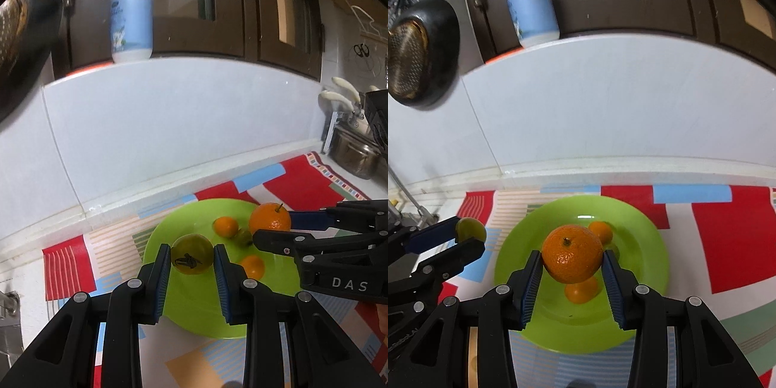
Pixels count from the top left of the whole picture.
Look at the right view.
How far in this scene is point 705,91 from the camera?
18.2cm

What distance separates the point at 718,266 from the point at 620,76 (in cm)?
27.8

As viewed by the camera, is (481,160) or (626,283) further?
(481,160)

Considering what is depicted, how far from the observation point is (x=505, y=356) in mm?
37

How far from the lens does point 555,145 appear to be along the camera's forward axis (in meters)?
0.281

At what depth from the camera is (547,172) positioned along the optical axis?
30.9cm

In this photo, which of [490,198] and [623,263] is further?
[490,198]

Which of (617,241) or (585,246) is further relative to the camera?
(617,241)

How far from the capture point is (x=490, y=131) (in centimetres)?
26.8

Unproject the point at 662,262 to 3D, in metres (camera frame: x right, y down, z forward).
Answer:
(0.094, 0.077, 0.189)

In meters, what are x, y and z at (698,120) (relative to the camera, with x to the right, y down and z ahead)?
(0.171, -0.110, 0.215)

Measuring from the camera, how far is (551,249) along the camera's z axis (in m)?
0.106

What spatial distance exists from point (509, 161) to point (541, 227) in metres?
0.139

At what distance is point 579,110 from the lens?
0.778ft

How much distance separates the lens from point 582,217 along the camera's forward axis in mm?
267

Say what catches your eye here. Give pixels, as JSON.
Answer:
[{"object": "colourful patchwork mat", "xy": [732, 233]}, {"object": "pan", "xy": [417, 54]}]

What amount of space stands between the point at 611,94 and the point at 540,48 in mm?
111

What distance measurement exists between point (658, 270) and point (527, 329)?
0.160 metres
